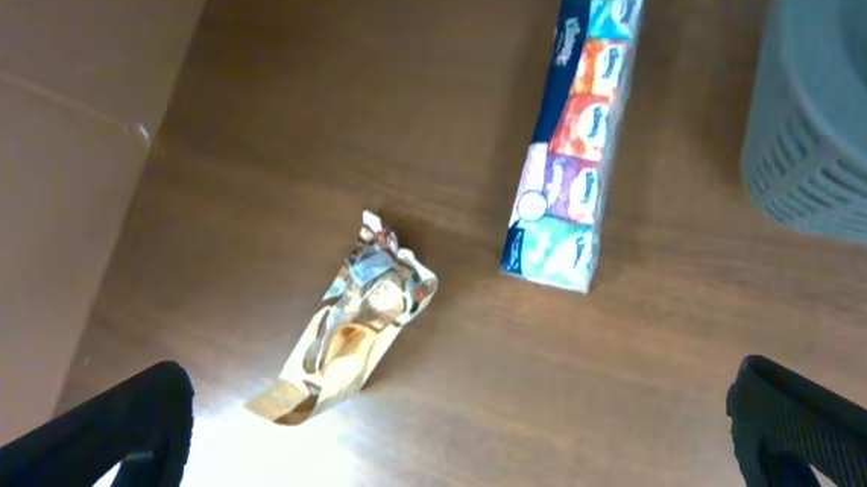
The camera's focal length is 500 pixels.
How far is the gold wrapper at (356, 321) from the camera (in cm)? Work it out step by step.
Real span ≈ 17.8 cm
Edge pixels: (294, 424), (401, 249)
Span in the image = sqrt((401 - 294)^2 + (424 - 249)^2) = 205 px
Depth = focal length * real span / span in the image = 500 * 17.8 / 205 = 43.4 cm
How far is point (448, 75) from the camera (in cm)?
52.5
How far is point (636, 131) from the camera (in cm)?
46.4
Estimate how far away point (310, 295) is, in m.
0.512
